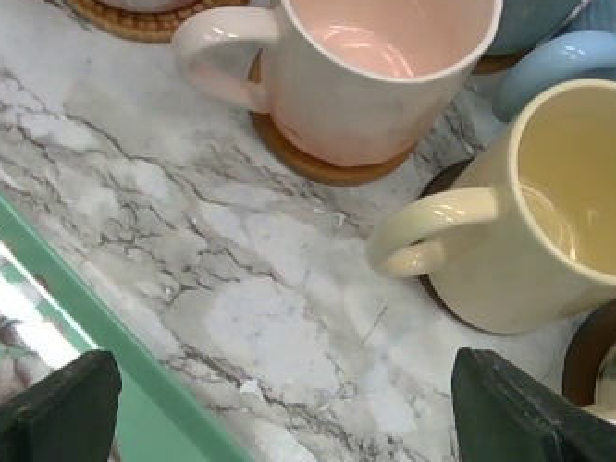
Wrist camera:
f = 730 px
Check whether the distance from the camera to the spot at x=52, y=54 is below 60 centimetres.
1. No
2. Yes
2.
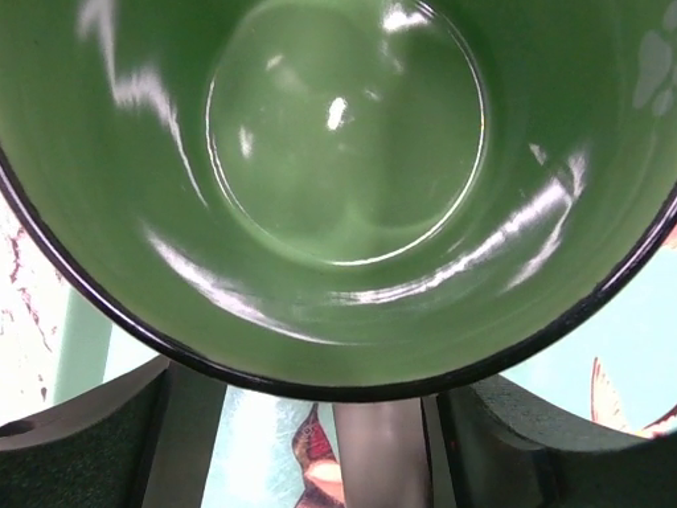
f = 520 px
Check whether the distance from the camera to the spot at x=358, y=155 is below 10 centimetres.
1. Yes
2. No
2.
